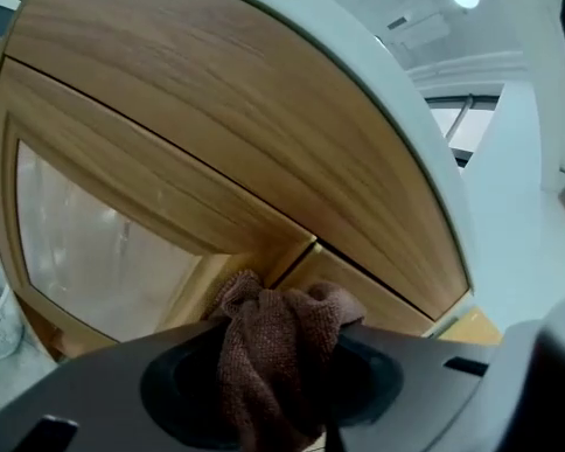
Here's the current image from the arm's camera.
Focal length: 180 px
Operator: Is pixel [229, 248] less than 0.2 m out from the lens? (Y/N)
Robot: Y
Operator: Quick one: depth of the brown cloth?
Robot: It's about 0.071 m away.
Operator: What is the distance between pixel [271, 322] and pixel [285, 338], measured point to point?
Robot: Just about 0.010 m.
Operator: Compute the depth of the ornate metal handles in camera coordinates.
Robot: No ornate metal handles in view, so I can't say.
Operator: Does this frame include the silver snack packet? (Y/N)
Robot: N
